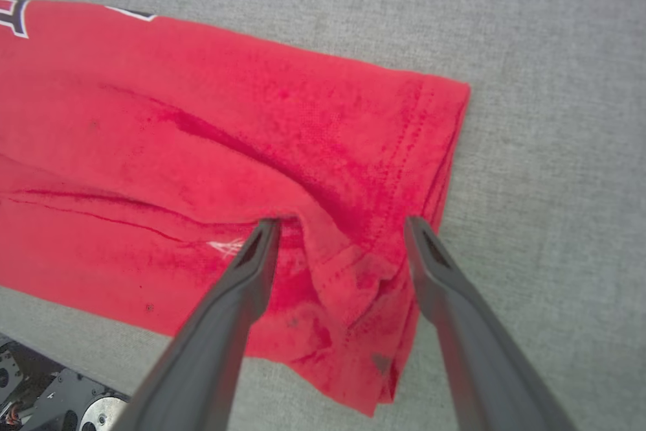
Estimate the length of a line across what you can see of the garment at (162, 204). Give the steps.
True size: about 14.7 cm
Endpoints: (135, 324), (203, 25)
Size in pixels = sqrt((203 - 135)^2 + (324 - 25)^2) = 307 px
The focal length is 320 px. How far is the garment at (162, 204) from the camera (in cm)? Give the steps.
Depth = focal length * true size / size in pixels = 320 * 14.7 / 307 = 15.3 cm
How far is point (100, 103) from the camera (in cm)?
15.4
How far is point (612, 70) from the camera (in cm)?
12.4
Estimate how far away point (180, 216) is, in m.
0.14
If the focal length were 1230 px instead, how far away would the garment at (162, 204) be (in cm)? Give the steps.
Depth = focal length * true size / size in pixels = 1230 * 14.7 / 307 = 58.9 cm
